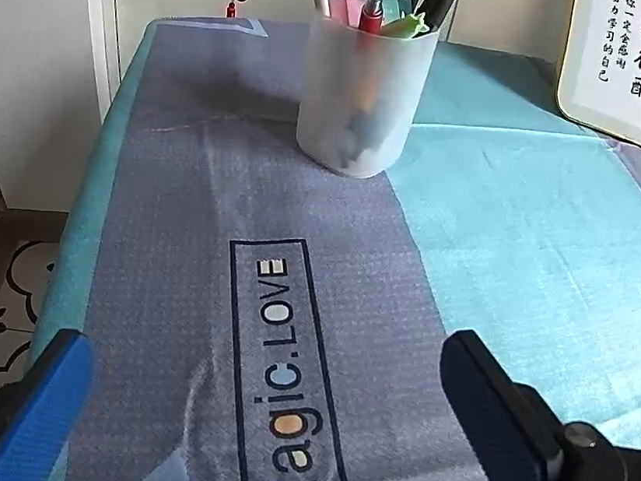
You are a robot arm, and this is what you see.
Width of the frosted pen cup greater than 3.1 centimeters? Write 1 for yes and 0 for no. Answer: 1
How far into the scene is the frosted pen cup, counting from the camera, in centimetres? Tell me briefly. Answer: Around 24.9 centimeters.
